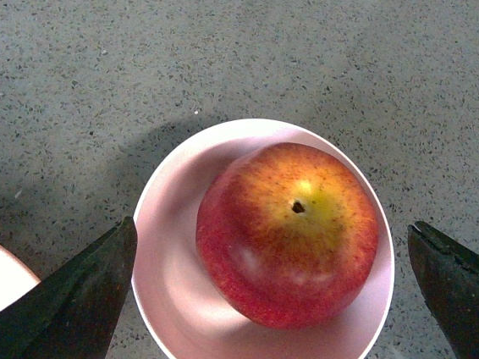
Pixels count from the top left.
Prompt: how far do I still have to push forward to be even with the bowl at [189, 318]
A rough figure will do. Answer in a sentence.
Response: Counting only the direction the gripper points, the bowl at [189, 318] is ahead of the jaw tips by 2 centimeters.

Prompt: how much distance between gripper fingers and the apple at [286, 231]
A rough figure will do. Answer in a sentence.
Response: From the fingertips, the distance to the apple at [286, 231] comes to 2 centimeters.

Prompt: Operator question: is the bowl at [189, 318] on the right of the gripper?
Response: no

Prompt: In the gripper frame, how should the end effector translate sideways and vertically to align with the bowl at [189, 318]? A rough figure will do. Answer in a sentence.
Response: To line the gripper up with the bowl at [189, 318] in its own frame, it should move 3 centimeters to the left and 7 centimeters down.

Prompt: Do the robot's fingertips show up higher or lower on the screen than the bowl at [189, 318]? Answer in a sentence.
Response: The robot's fingertips are higher in the 2D image.

